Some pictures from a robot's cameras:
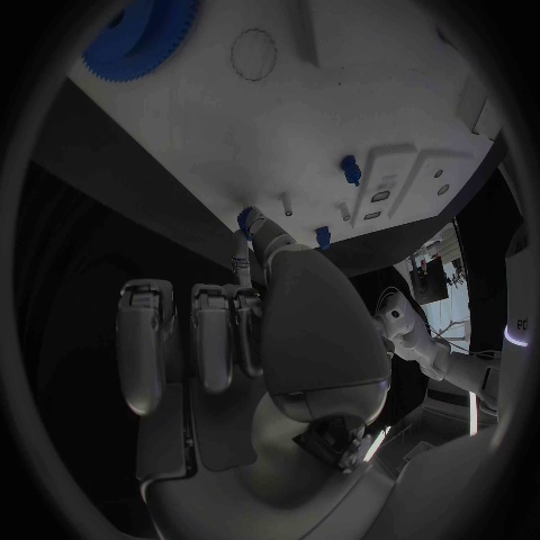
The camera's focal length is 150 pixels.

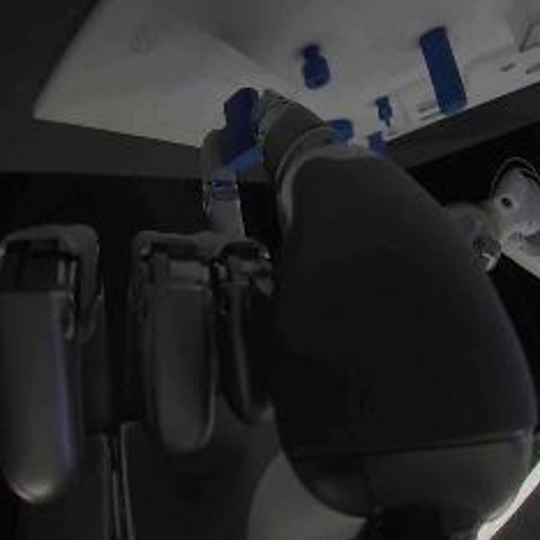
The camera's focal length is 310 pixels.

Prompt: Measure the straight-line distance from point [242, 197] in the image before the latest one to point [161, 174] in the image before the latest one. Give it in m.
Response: 0.076 meters

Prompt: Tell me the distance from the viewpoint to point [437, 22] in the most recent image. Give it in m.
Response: 0.121 meters

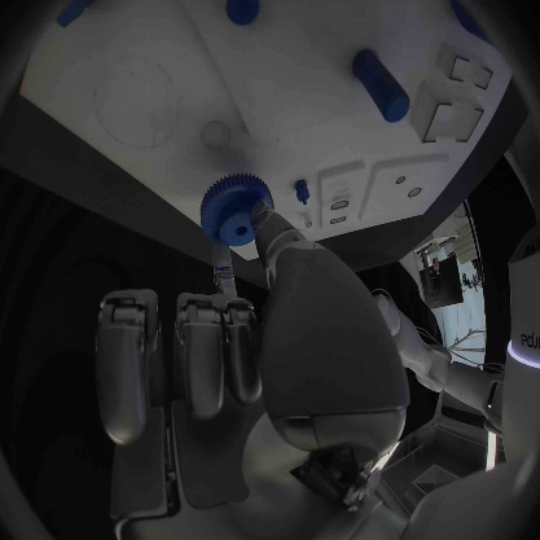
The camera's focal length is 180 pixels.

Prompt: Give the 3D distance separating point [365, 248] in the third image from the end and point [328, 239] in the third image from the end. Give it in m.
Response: 0.174 meters

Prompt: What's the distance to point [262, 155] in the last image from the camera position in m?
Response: 0.144 meters

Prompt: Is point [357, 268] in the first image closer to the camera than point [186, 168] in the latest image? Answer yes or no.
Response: No

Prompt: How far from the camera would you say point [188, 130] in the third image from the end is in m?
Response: 0.074 meters

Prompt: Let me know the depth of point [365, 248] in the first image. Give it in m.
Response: 0.309 meters

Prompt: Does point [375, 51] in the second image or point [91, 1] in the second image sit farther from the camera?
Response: Point [375, 51] in the second image

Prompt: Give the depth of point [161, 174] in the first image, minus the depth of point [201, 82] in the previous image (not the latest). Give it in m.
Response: -0.060 meters

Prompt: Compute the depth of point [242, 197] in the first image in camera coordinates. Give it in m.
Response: 0.139 meters

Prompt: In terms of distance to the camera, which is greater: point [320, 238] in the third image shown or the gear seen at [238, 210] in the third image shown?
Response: Point [320, 238] in the third image shown

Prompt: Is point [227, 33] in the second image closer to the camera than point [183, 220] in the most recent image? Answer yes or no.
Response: Yes

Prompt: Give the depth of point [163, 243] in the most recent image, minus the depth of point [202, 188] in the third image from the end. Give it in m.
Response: 0.137 meters

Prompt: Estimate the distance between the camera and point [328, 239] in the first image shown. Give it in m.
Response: 0.206 meters

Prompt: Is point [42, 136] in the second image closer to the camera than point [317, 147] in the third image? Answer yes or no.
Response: No

